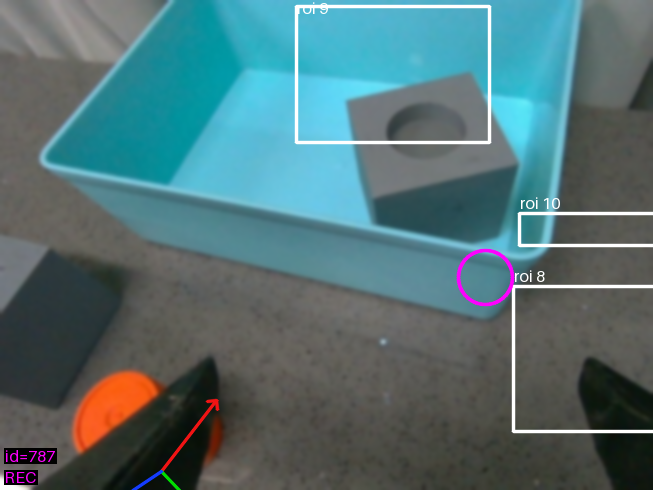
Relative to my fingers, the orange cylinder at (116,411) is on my left.
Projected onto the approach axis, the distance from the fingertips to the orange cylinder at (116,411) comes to 7.8 cm.
